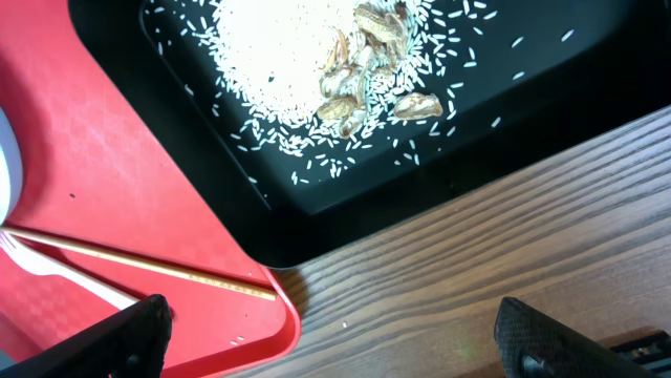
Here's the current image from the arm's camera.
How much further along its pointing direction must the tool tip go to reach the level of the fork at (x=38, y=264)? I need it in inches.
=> 6 inches
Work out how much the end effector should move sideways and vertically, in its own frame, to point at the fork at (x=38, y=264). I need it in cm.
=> Left 25 centimetres / down 11 centimetres
